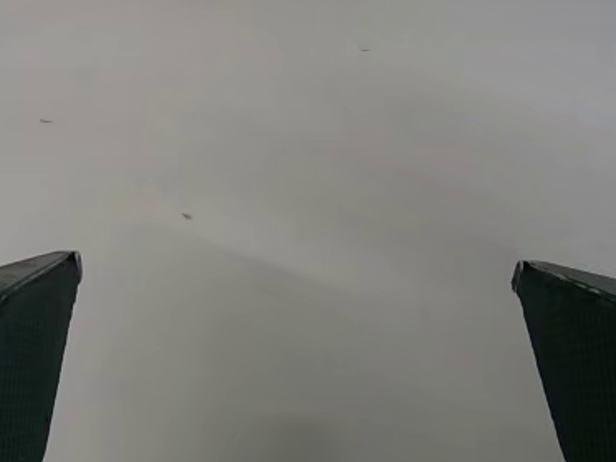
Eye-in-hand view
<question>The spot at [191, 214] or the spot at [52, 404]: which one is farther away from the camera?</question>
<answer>the spot at [191, 214]</answer>
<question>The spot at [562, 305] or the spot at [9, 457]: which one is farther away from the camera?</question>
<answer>the spot at [562, 305]</answer>
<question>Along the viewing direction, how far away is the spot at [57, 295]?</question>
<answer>3 inches</answer>
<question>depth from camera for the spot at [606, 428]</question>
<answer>3 inches</answer>
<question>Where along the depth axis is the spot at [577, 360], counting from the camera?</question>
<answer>3 inches</answer>
